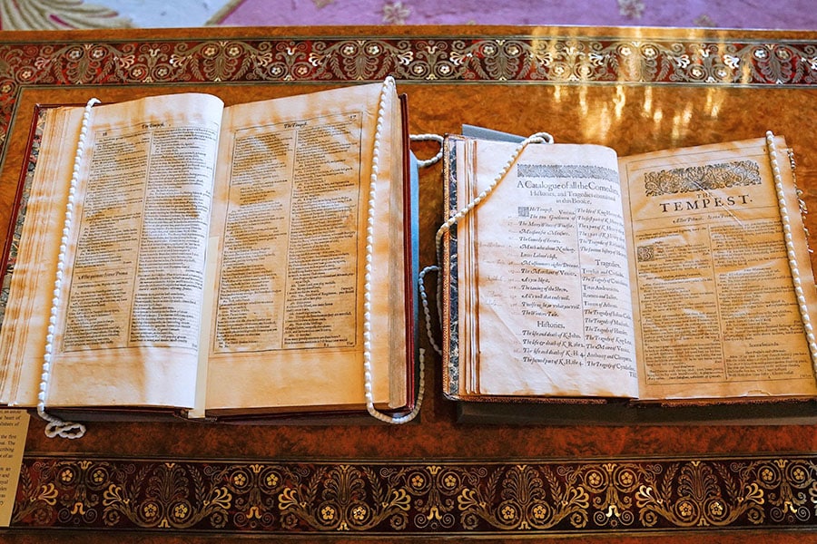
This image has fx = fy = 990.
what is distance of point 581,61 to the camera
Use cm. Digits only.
124.3
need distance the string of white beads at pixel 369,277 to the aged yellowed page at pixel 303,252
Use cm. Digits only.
8.2
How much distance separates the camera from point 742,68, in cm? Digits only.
123.3
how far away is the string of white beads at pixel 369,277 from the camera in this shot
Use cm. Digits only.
99.5
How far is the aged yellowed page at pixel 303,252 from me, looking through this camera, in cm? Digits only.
102.9
